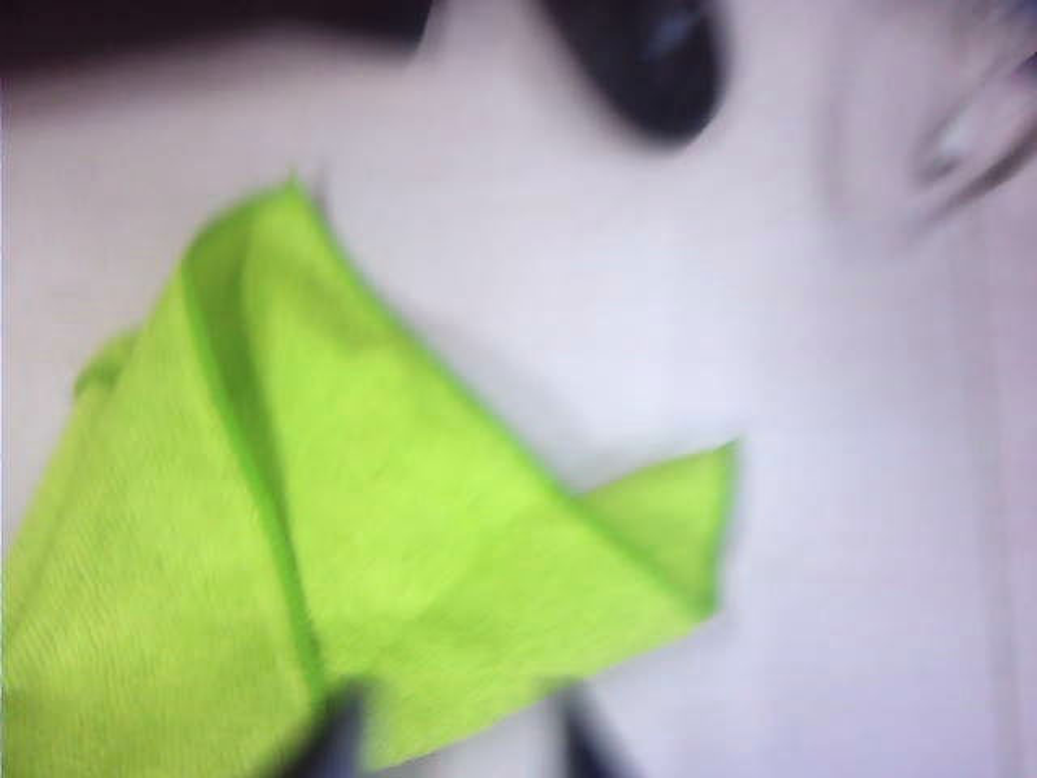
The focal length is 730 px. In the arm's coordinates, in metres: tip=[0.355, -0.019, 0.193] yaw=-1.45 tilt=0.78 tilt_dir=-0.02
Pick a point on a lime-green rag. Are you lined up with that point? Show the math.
Lime-green rag: pixel (279, 514)
Spot straight below the gripper: (435, 629)
Error right in the image ≈ -0.050 m
Error up in the image ≈ 0.033 m
Image right, in the arm's axes = (cos(yaw), sin(yaw)) = (cos(-1.45), sin(-1.45)) = (0.121, -0.993)
Image up, in the arm's axes = (-sin(yaw), cos(yaw)) = (0.993, 0.121)
Move = error right * image right + error up * image up = -0.050 * (0.121, -0.993) + 0.033 * (0.993, 0.121) = (0.027, 0.054) m
New position = tip + move = (0.355, -0.019) + (0.027, 0.054) = (0.382, 0.035) m
Distance to move = sqrt(0.027^2 + 0.054^2) = 0.060 m
Lined up (within 0.02 m)? 0.060 >= 0.02, so no
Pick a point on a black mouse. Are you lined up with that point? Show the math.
Black mouse: pixel (650, 52)
Spot straight below the gripper: (435, 629)
Error right in the image ≈ 0.067 m
Error up in the image ≈ 0.204 m
Image right, in the arm's axes = (cos(yaw), sin(yaw)) = (cos(-1.45), sin(-1.45)) = (0.121, -0.993)
Image up, in the arm's axes = (-sin(yaw), cos(yaw)) = (0.993, 0.121)
Move = error right * image right + error up * image up = 0.067 * (0.121, -0.993) + 0.204 * (0.993, 0.121) = (0.211, -0.042) m
New position = tip + move = (0.355, -0.019) + (0.211, -0.042) = (0.566, -0.061) m
Distance to move = sqrt(0.211^2 + (-0.042)^2) = 0.215 m
Lined up (within 0.02 m)? 0.215 >= 0.02, so no
